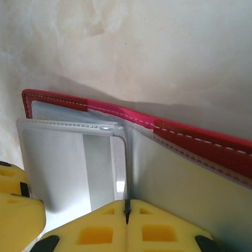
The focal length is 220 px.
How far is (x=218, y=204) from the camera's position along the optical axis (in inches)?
2.64

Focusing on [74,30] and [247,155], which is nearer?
[247,155]

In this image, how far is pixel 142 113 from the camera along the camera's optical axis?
0.276 ft

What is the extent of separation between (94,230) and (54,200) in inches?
2.21

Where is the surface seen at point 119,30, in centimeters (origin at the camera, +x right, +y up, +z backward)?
(-0.2, 3.7, -8.3)

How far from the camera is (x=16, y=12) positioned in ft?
0.451

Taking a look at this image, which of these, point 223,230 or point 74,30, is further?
point 74,30

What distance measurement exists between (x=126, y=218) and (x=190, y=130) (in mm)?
37

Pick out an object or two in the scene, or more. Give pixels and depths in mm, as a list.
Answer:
- grey card [98, 167]: 99 mm

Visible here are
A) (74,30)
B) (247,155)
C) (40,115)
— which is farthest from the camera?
(40,115)

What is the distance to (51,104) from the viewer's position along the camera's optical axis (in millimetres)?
118

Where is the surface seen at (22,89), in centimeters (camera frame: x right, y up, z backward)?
(-7.7, 2.7, -16.0)

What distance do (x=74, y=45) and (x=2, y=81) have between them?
114 millimetres

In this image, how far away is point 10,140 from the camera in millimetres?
205

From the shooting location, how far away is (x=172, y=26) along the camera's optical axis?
0.068m

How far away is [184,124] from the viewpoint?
7.2cm

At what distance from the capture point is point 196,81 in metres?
0.067

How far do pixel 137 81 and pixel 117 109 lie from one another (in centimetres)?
1.5
